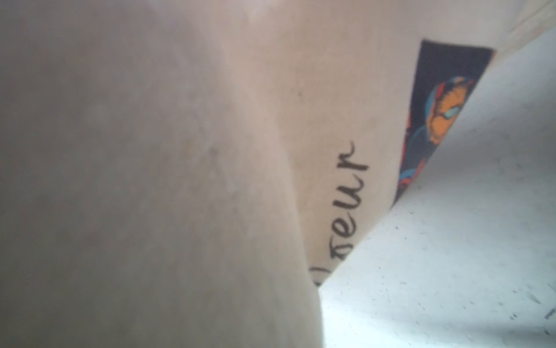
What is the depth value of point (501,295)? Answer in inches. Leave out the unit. 5.3
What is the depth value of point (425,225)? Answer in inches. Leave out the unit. 6.7
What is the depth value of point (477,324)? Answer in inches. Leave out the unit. 5.6
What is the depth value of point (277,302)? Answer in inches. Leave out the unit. 2.4
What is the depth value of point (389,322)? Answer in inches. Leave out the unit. 7.3
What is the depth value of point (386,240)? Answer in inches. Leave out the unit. 7.7
